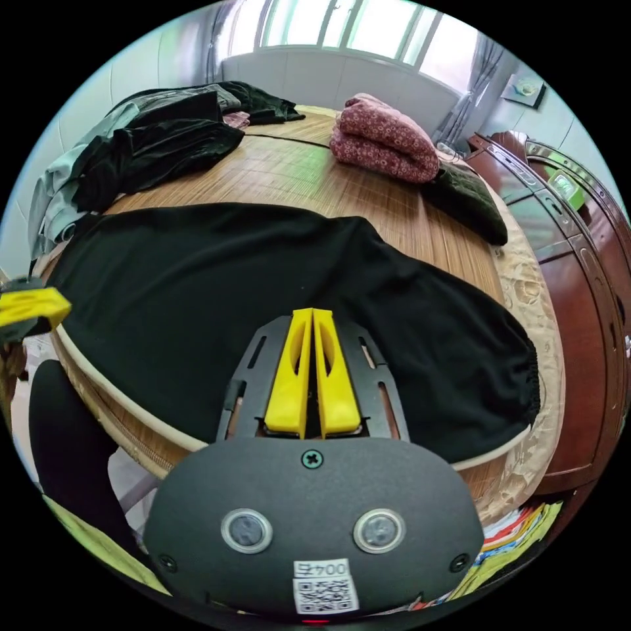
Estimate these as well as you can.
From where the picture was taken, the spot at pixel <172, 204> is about 8.5 inches away.
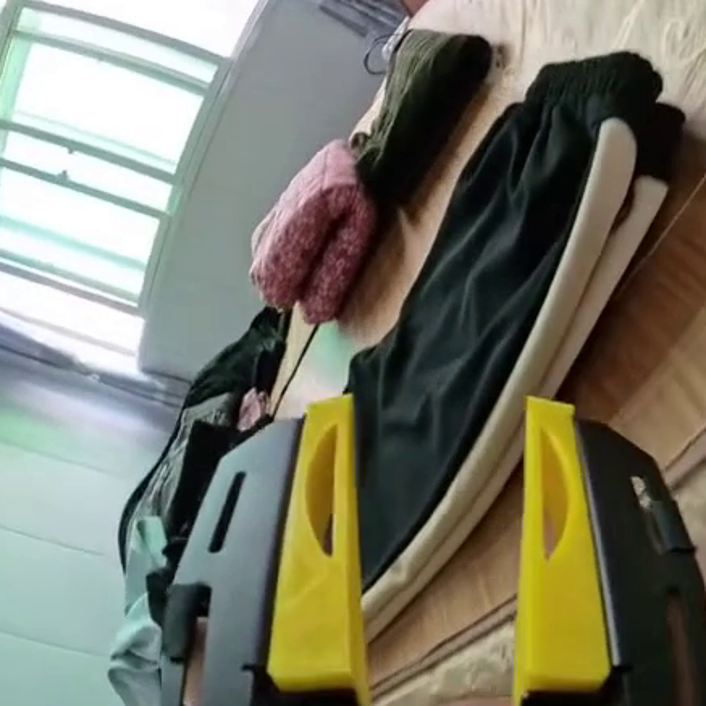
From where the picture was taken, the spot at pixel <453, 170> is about 20.3 inches away.
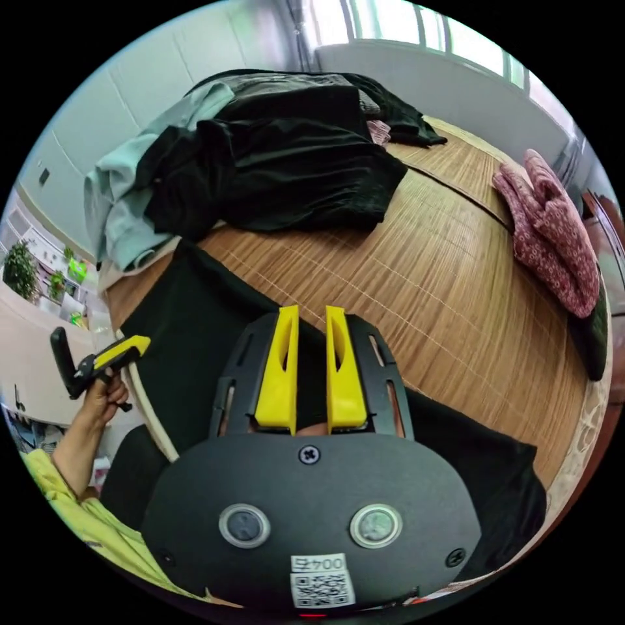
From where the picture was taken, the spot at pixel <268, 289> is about 8.5 inches away.
